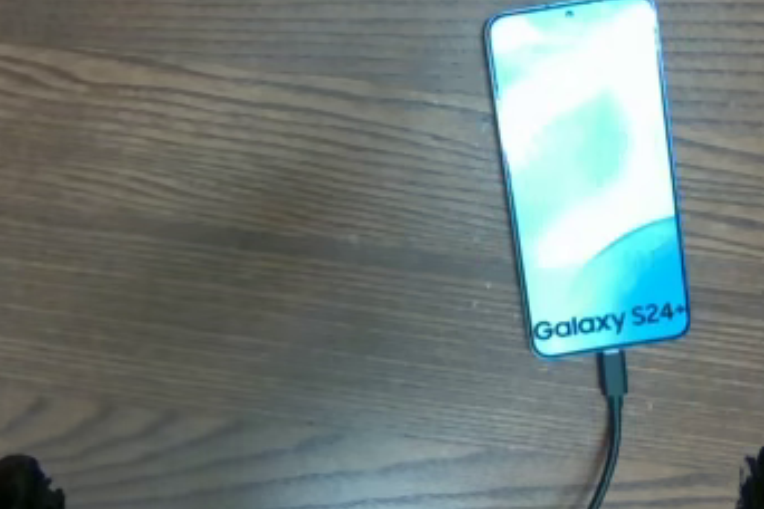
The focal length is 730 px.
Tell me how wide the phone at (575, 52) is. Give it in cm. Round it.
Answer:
8 cm
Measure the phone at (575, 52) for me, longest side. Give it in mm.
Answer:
157 mm
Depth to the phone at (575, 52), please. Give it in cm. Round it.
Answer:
32 cm
